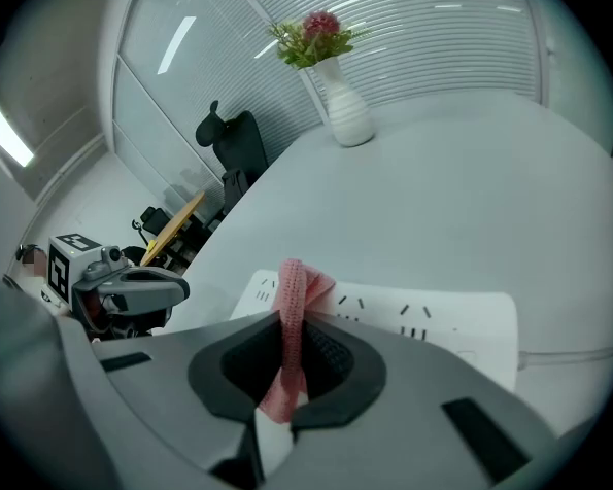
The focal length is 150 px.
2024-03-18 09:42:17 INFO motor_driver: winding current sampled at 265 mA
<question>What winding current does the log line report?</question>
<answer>The log line reports a winding current of 265 mA.</answer>
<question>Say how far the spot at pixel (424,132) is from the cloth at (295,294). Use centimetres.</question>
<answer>40.7 centimeters</answer>
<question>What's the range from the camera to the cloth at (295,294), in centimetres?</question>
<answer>9.1 centimeters</answer>
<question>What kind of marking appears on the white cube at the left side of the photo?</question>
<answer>The cube bears black-and-white square patterns resembling fiducial markers.</answer>
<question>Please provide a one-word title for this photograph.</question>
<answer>Gripping</answer>
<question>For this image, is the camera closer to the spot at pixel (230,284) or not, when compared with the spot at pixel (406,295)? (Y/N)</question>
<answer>N</answer>
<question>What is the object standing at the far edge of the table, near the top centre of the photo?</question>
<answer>A white vase holding flowers</answer>
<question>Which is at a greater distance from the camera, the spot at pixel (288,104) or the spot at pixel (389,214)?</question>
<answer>the spot at pixel (288,104)</answer>
